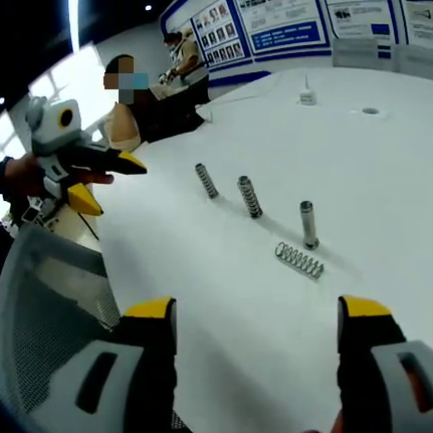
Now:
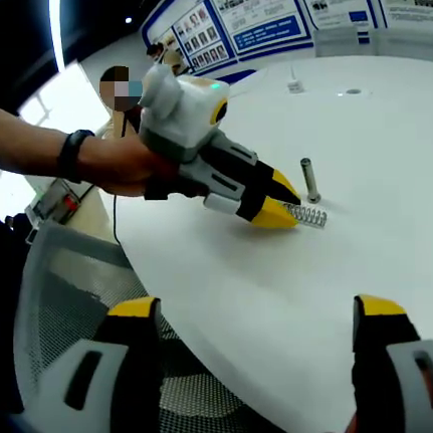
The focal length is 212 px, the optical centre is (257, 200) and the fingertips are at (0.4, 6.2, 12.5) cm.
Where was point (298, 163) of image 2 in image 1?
[298, 205]
